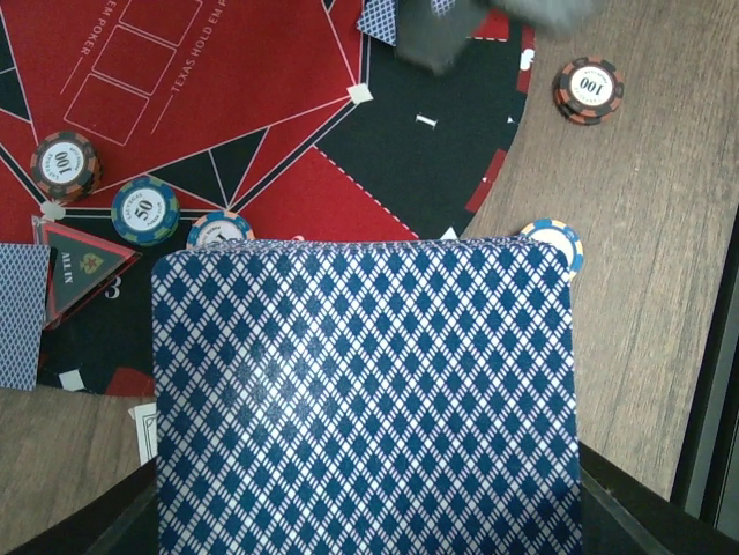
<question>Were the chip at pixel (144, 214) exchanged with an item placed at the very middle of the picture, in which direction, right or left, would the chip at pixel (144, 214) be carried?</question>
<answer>right</answer>
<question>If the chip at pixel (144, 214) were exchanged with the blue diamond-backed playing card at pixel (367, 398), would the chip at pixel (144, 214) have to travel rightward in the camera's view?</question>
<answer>yes</answer>
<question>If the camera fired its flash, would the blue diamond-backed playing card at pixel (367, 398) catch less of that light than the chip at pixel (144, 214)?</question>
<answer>no</answer>
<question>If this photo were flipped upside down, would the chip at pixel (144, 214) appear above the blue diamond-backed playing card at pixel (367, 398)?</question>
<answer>no</answer>
